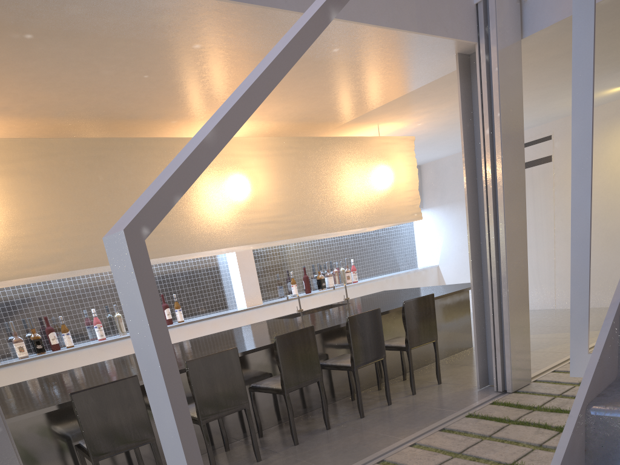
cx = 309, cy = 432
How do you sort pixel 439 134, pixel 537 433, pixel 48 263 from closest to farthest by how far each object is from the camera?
1. pixel 537 433
2. pixel 48 263
3. pixel 439 134

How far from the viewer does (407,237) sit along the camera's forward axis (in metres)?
4.35

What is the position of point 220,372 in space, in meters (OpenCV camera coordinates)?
(-0.29, -0.20, 1.63)

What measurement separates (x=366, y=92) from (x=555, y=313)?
2.22m

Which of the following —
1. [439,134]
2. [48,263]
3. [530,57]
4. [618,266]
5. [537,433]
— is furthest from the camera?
[618,266]

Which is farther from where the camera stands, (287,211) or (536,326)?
(536,326)

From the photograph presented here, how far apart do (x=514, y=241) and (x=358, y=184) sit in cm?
95

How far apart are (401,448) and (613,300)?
1.06 metres

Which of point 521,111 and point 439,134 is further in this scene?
point 439,134

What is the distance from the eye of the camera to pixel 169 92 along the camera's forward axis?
162 centimetres

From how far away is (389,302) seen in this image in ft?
8.42

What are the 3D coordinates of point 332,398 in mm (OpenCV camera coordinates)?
(106, -163, 2332)

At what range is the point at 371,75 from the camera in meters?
1.80

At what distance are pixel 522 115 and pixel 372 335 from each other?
92 cm

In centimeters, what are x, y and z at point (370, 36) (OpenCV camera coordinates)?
(18, -117, 147)

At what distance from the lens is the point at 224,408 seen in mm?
1656

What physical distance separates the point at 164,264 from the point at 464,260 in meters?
2.44

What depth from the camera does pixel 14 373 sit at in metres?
2.50

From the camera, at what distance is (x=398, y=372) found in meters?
2.58

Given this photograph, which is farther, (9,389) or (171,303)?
(171,303)

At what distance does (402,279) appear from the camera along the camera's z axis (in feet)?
13.4

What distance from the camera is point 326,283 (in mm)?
3795

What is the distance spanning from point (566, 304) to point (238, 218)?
2.63 m
